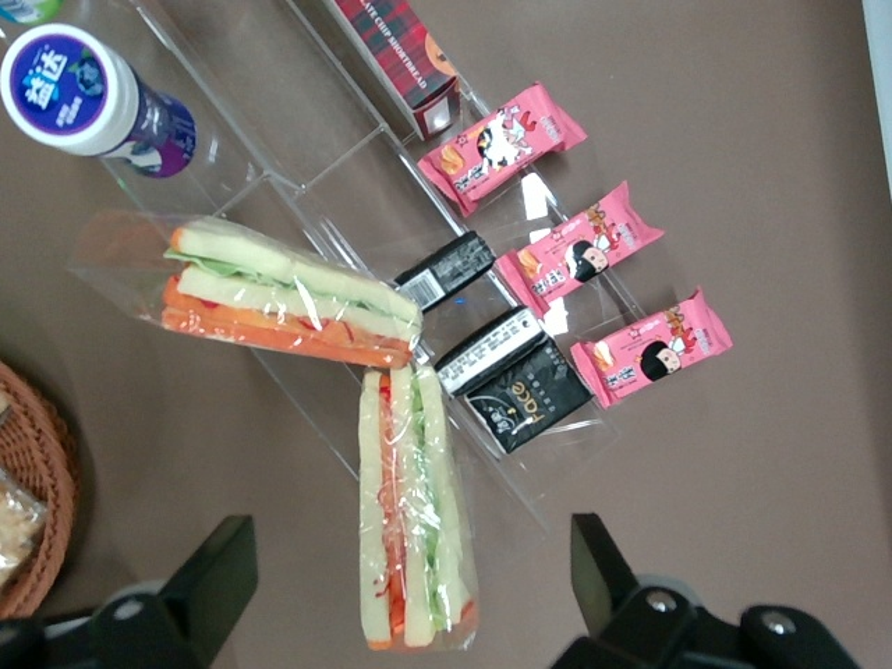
For a person standing opposite the camera and facing it, which side of the black packet @ (466, 258) is the sandwich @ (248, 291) on from their point of view, right or left? Return JSON.
=> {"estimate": "right"}
Suppose another picture is butted against this photo's left edge. Is the sandwich nearer that shared border than the opposite edge? Return JSON.
=> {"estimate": "yes"}
